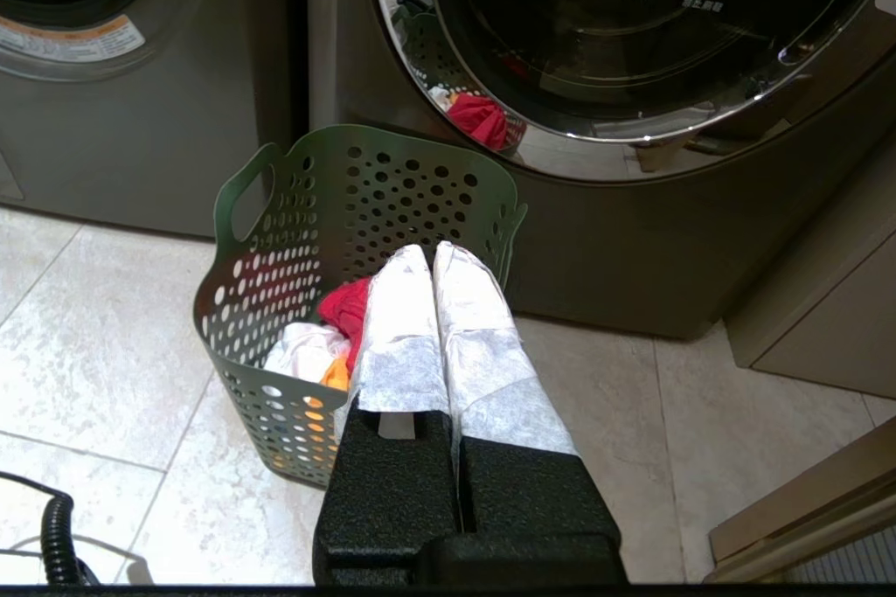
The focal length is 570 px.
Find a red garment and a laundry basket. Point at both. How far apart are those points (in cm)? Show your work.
Red garment: pixel (476, 114), depth ~ 67.4 cm
Laundry basket: pixel (379, 191), depth ~ 78.2 cm
Gap in the image plane ~ 13.8 cm
Depth gap = 78.2 - 67.4 = 10.8 cm
Distance = sqrt(gap in the image plane**2 + depth gap**2) = sqrt(13.8**2 + 10.8**2) = 17.5 cm
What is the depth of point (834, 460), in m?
0.553
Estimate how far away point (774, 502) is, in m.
0.622
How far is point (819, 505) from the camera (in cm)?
56.2
